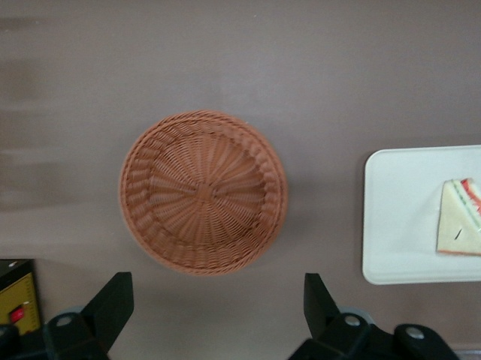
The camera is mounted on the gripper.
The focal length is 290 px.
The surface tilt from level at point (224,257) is 52°.
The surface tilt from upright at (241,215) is 88°.
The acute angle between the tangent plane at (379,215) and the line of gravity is 89°.
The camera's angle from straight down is 9°.
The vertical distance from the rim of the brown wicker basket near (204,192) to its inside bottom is 4.6 cm.
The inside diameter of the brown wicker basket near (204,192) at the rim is 27.3 cm.
